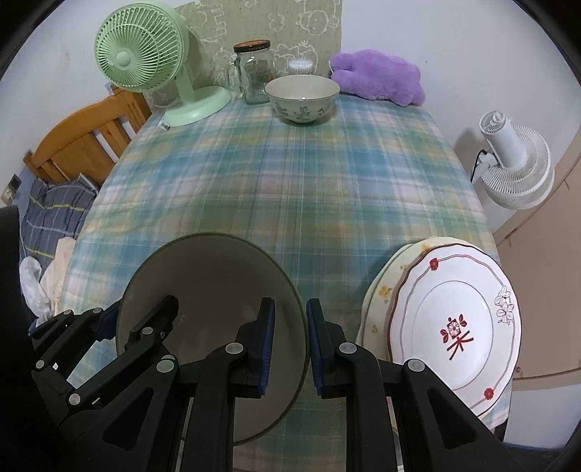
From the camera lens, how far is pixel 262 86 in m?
0.355

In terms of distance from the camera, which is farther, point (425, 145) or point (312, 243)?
point (425, 145)

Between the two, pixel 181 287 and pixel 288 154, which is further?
pixel 288 154

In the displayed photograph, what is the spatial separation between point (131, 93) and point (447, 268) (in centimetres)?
76.8

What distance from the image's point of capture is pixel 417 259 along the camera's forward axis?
0.597 feet

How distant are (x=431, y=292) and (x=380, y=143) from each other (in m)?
0.257

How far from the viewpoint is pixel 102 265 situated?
0.248 meters

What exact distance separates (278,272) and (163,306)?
83mm

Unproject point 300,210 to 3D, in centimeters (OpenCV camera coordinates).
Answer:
(1.5, -4.6, 26.5)

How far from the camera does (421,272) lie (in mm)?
171

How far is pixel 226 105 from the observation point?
1.341 ft

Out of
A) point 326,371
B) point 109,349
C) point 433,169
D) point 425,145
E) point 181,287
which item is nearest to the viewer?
point 326,371

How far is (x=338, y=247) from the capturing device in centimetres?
24.1

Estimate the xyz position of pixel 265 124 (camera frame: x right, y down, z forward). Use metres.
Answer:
(-0.041, -0.221, 0.356)

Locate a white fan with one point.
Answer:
(515, 163)

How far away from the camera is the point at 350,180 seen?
28.3 centimetres

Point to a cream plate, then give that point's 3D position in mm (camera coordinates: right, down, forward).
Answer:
(381, 290), at (78, 35, 175)

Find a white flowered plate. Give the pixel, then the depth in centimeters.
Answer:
(457,326), 16.6 centimeters

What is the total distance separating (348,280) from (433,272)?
87 mm

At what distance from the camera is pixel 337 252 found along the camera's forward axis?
23.8cm

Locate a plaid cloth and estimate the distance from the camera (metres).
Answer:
[290,181], 0.286 metres
